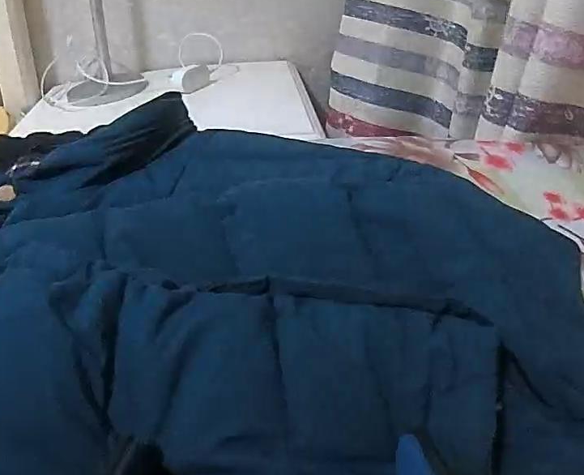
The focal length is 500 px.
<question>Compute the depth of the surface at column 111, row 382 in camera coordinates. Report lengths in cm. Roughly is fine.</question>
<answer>12 centimeters</answer>
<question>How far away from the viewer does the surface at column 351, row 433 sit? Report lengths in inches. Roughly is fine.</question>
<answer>4 inches</answer>
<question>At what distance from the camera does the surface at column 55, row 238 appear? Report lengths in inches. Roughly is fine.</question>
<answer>7 inches</answer>
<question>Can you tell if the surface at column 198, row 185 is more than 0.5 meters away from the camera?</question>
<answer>nope</answer>
